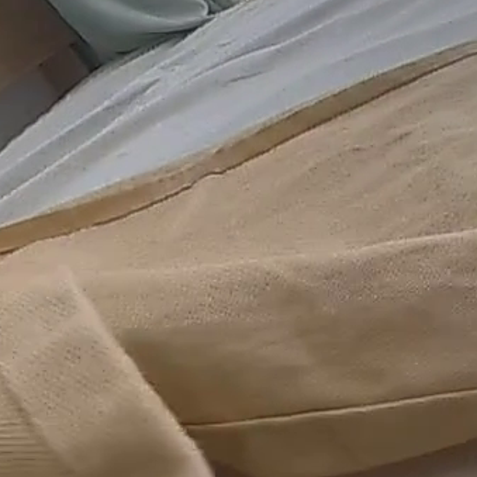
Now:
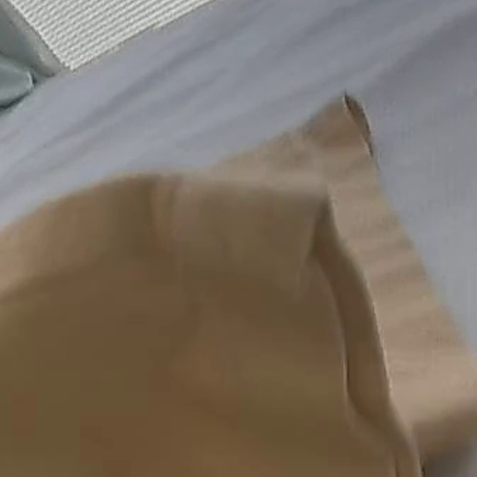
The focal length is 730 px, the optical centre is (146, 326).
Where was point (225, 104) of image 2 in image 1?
[437, 13]
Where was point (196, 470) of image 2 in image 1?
moved
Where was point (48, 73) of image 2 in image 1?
[225, 2]
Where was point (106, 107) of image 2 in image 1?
[300, 21]
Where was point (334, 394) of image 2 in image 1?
moved
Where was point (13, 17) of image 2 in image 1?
out of view
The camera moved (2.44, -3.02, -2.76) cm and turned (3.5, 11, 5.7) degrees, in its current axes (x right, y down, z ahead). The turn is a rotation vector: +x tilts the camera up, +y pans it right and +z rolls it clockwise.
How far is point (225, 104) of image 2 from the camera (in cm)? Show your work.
In image 1: (437, 13)
Lens distortion: too large to triangulate
Depth by eye ≈ 46.9 cm
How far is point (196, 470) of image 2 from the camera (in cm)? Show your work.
In image 1: it moved, so can't triangulate
Depth by eye ≈ 13.6 cm
